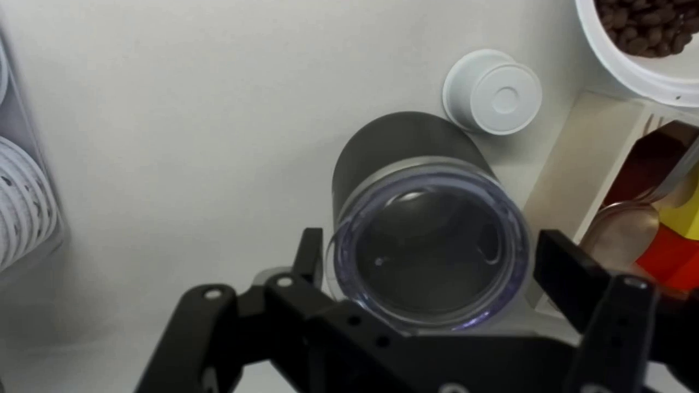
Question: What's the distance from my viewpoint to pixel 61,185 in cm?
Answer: 27.8 cm

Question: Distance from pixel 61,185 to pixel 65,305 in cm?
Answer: 10.7 cm

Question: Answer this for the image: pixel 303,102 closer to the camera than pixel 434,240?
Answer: no

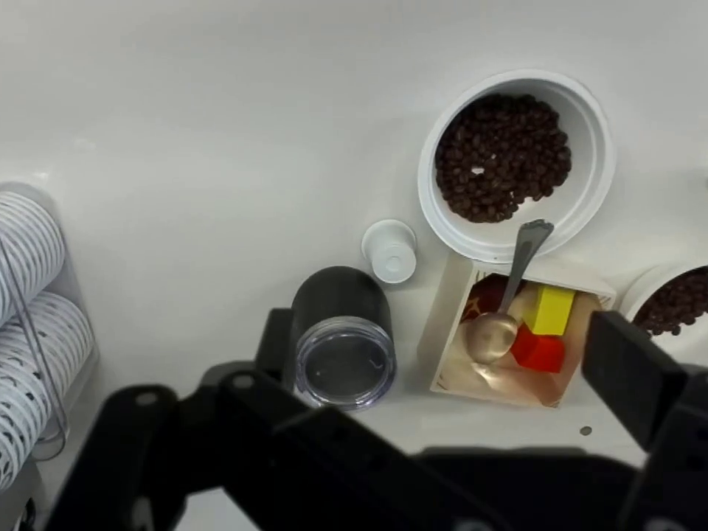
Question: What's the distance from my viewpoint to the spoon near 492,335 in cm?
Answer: 52.9 cm

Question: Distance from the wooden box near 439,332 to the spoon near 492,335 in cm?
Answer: 6.3 cm

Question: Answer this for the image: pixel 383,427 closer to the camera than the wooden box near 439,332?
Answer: no

